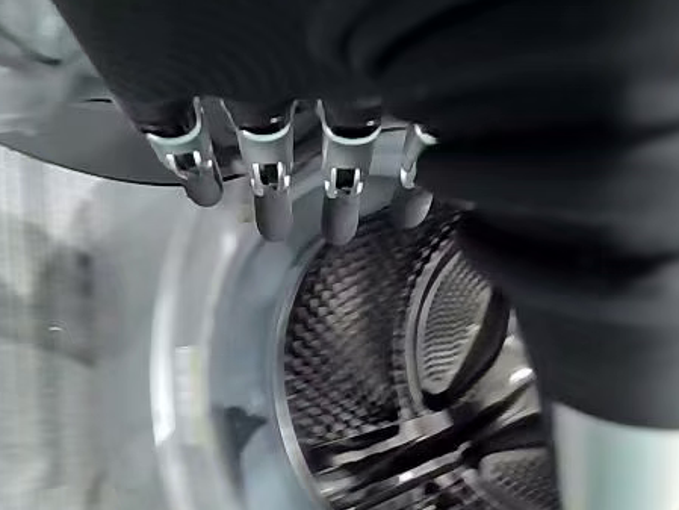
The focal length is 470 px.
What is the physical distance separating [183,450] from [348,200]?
342 millimetres

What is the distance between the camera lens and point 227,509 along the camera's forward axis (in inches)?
15.91

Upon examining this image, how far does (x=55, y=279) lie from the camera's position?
0.579 m

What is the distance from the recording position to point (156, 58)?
0.281 ft

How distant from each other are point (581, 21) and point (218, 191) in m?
0.147

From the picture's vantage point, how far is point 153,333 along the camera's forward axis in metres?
0.451

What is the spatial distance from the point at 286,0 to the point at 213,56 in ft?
0.067

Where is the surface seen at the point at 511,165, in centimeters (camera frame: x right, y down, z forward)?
(2.2, -1.1, 6.2)

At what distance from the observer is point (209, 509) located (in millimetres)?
408

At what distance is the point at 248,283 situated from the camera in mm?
430

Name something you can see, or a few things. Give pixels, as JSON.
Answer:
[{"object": "steel drum", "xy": [413, 394]}]

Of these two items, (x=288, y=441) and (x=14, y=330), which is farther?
(x=14, y=330)

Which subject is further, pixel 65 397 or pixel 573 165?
pixel 65 397

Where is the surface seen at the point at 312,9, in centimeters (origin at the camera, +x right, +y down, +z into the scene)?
(-0.4, -3.2, 6.7)

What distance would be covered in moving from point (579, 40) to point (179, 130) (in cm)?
10.9

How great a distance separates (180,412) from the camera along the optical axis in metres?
0.426

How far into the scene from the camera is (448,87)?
2.51 inches

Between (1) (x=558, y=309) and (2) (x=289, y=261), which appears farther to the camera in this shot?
(2) (x=289, y=261)
